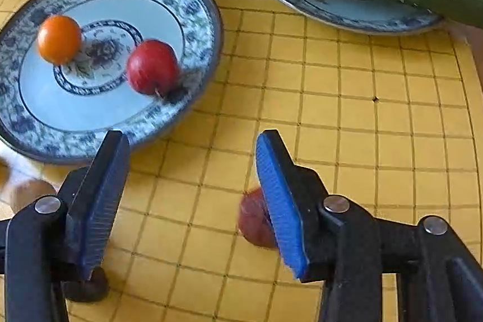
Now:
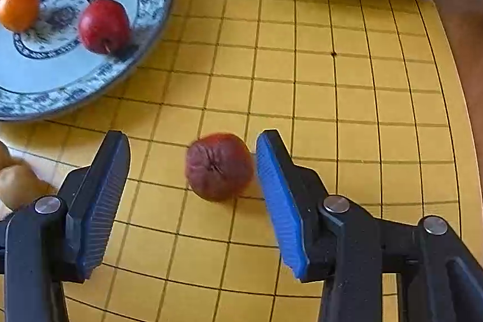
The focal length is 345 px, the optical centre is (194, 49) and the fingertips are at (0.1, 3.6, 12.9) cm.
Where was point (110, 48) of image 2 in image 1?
[159, 91]
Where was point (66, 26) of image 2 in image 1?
[109, 60]
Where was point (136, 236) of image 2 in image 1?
[187, 276]
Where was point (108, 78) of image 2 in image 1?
[158, 122]
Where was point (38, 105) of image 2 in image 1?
[85, 146]
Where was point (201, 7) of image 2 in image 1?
[246, 46]
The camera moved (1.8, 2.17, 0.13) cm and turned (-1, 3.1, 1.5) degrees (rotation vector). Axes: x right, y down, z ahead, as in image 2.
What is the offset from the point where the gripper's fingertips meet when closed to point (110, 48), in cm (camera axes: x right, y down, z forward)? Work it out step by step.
Same point in image 1: (159, 91)
Lens distortion: small
Without the rotation = (159, 91) rotated by (1, -3.1, -1.5) degrees = (141, 86)
Disparity in y = 86 - 48 = 38 px
Pixels from centre = 86 - 49 = 37 px
Depth = (focal length · move down - pixels from centre · move ahead) / disparity = (345 · 2.17 - 37 · 0.13) / 38 = (748.65 - 4.81) / 38 = 743.84 / 38 = 19.6 cm
Right of the camera = (x - centre x) · depth / focal length = (110 - 194) · 19.6 / 345 = -4.8 cm
Down from the camera = (y - centre y) · depth / focal length = (48 - 49) · 19.6 / 345 = -0.1 cm
From the fingertips = (right, down, depth) - fingertips = (-4.8, -0.1, 19.6) - (0.1, 3.6, 12.9) = (-4.9, -3.7, 6.7) cm
Between the fingers? no
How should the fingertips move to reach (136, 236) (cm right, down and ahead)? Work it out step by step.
Same point in image 1: (187, 276)
Lens distortion: too large to triangulate
Depth by eye ≈ 13.9 cm
Right of the camera ≈ -2.6 cm
Down from the camera ≈ 8.5 cm
From the fingertips = (right, down, depth) - fingertips = (-2.6, 8.5, 13.9) - (0.1, 3.6, 12.9) = (-2.7, 4.9, 1.0) cm
Between the fingers? no
